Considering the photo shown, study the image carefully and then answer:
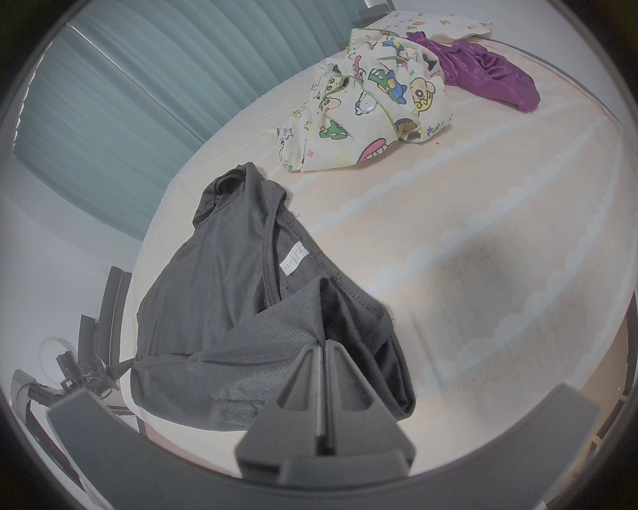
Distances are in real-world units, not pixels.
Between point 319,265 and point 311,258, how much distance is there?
0.035ft

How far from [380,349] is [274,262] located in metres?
0.126

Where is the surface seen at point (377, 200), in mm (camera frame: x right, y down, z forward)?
(56, -53, 154)

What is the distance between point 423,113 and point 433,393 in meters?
0.240

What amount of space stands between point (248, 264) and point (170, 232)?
1.472ft

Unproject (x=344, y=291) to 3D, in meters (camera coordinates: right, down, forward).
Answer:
(0.020, 0.028, 0.133)

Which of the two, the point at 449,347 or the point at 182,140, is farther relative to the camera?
the point at 182,140

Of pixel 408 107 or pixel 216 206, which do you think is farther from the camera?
pixel 216 206

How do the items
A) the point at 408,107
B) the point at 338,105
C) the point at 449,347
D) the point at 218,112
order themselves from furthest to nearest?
the point at 218,112
the point at 338,105
the point at 408,107
the point at 449,347

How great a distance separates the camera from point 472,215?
10.9 centimetres

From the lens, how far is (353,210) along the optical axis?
0.528ft

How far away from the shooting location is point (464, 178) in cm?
12.1

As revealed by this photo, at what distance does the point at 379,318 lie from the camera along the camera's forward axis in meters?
0.112

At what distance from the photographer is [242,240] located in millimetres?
196

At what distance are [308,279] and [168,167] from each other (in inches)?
75.98

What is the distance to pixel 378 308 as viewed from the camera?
114mm

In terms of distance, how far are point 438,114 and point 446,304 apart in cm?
18.4

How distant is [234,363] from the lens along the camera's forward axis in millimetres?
137

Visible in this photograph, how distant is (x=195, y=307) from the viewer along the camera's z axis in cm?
20.9

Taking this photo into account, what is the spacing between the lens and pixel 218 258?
20.9 cm

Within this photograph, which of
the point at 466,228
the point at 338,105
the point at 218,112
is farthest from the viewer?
the point at 218,112

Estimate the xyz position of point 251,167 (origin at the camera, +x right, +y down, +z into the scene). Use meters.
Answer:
(-0.107, -0.140, 0.246)

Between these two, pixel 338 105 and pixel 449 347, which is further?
pixel 338 105
